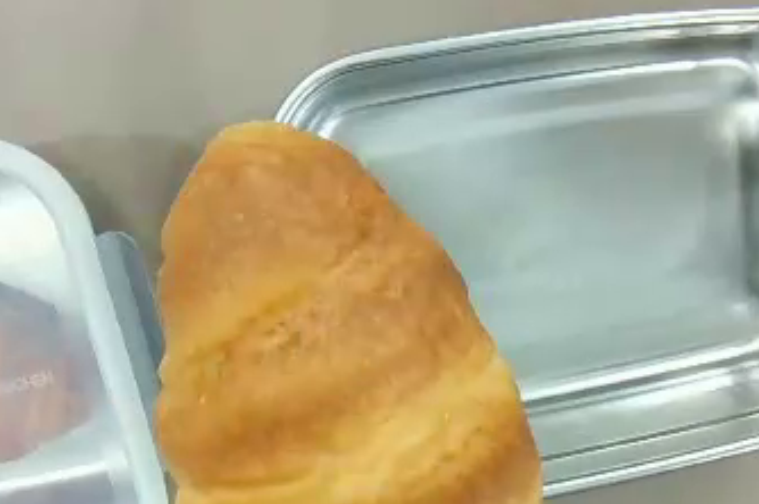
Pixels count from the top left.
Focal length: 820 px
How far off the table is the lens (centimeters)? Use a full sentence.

The lens's height over the table is 26.1 cm.

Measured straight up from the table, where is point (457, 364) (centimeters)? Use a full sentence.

Relative to the table, the height of point (457, 364) is 16.7 cm.

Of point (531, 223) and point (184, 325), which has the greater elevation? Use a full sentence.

Of point (531, 223) and point (184, 325), point (184, 325) is higher.

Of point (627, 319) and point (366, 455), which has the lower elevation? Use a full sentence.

Of point (627, 319) and point (366, 455), point (627, 319) is lower.

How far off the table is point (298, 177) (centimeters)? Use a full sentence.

Point (298, 177) is 16.5 cm above the table.

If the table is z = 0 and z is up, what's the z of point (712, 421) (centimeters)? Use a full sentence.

Measured up from the table, point (712, 421) is at 4.3 cm.

